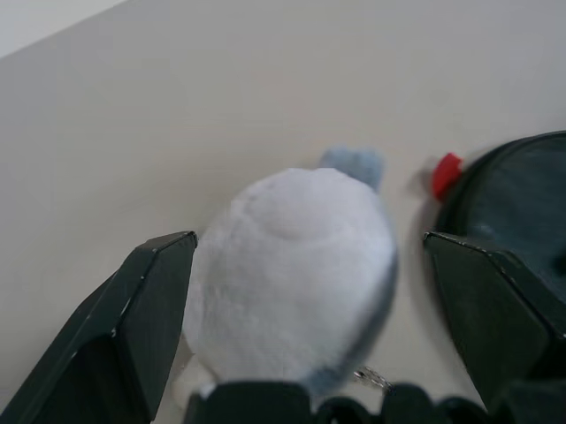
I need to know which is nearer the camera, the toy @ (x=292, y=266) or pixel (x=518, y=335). pixel (x=518, y=335)
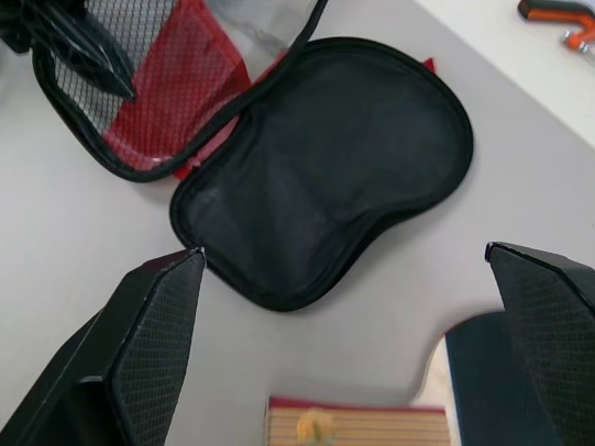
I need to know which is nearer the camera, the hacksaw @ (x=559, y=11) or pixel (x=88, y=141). pixel (x=88, y=141)
